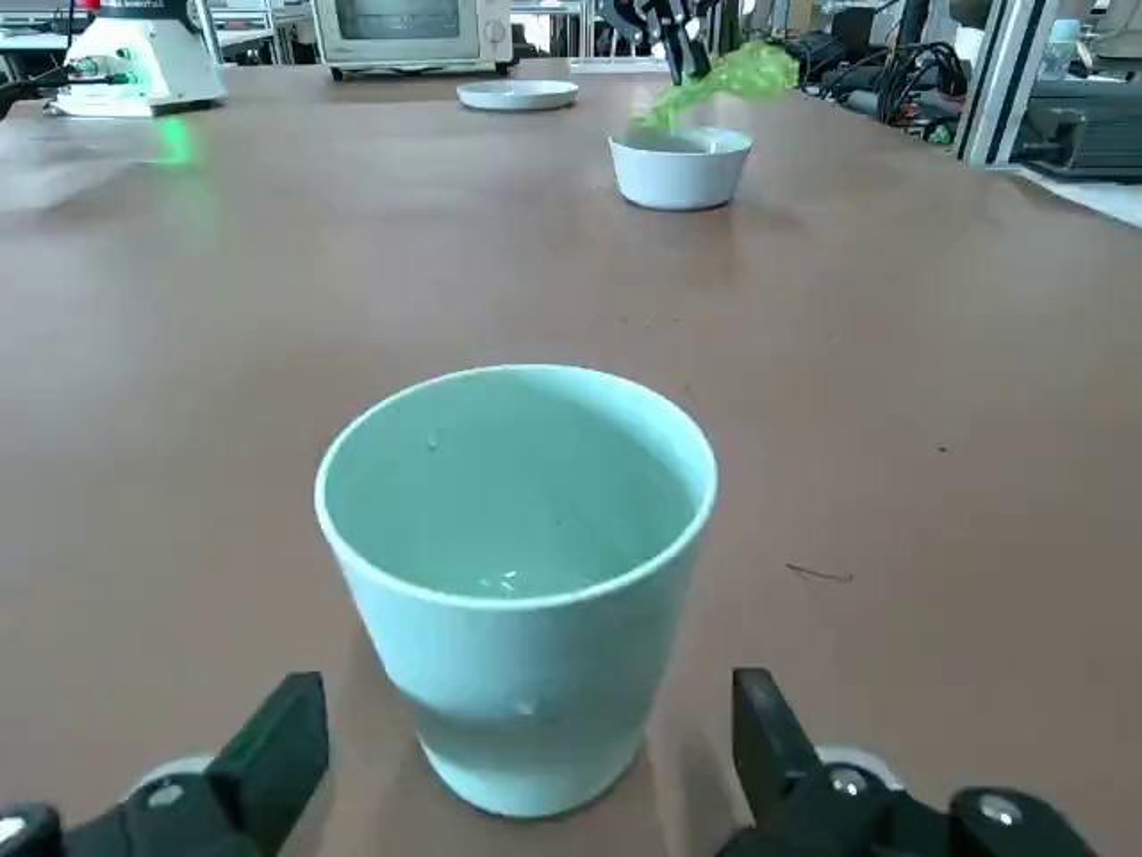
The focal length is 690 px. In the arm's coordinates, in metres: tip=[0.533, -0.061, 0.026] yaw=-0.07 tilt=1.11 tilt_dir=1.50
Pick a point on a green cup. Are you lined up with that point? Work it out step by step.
Green cup: pixel (520, 625)
Going straight down, the gripper lands at: (539, 750)
Error right in the image ≈ 0.000 m
Error up in the image ≈ -0.028 m (measured parallel to the ground, though from here the point appears above the landing spot)
Image right, in the arm's axes = (cos(yaw), sin(yaw)) = (cos(-0.07), sin(-0.07)) = (0.998, -0.070)
Image up, in the arm's axes = (-sin(yaw), cos(yaw)) = (0.070, 0.998)
Move = error right × image right + error up × image up = 0.000 × (0.998, -0.070) + (-0.028) × (0.070, 0.998) = (-0.002, -0.028) m
New position = tip + move = (0.533, -0.061) + (-0.002, -0.028) = (0.531, -0.089) m
Length of the move = √((-0.002)² + (-0.028)²) = 0.028 m
Lined up (within 0.02 m)? 0.028 ≥ 0.02, so no
